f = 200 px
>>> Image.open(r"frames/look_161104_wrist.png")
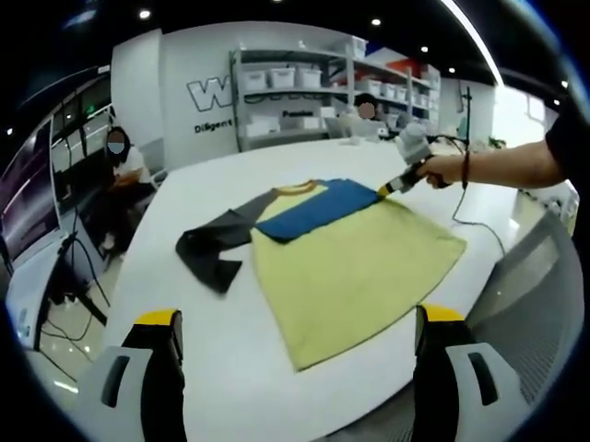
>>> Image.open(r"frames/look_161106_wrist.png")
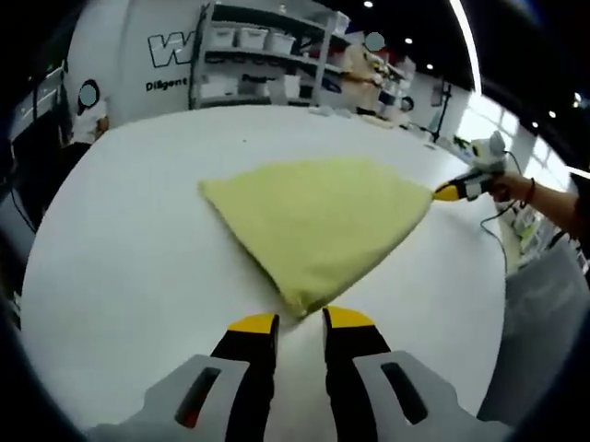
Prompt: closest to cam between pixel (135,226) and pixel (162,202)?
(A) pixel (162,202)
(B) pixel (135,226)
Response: B

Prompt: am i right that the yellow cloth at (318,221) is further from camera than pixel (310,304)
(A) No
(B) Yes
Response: B

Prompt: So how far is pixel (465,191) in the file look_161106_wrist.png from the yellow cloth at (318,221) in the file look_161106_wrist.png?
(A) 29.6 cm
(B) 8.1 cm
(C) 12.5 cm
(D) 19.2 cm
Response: A

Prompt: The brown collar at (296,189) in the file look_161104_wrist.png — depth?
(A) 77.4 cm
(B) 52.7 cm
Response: B

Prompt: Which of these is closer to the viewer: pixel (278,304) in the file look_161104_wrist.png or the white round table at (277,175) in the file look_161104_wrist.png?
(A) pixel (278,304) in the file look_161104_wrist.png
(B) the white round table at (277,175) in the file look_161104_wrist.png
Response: A

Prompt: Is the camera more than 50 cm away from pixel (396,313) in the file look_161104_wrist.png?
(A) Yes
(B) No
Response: B

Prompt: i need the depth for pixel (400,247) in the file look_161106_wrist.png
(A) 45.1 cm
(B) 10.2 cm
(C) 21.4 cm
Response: C

